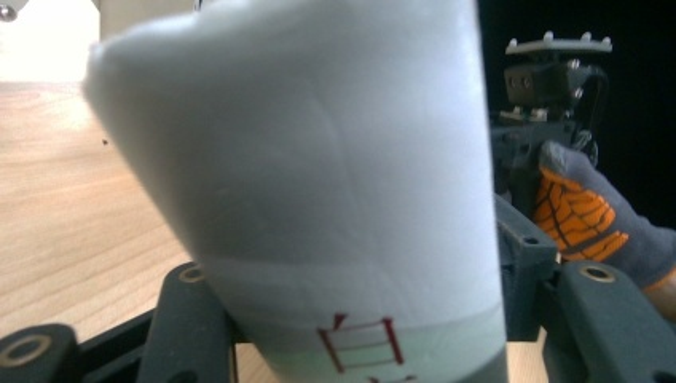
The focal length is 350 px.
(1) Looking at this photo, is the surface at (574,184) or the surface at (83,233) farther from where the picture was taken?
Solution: surface at (574,184)
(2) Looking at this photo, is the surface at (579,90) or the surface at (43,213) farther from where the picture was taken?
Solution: surface at (579,90)
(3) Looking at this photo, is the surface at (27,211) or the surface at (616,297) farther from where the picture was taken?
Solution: surface at (27,211)
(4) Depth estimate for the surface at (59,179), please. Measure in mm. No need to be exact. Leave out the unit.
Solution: 211
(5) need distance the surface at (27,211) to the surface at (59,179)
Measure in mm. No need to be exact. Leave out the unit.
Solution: 29
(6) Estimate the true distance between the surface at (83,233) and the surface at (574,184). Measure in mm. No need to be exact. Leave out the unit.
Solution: 330
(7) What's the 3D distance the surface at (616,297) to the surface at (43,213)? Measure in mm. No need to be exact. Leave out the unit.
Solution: 252
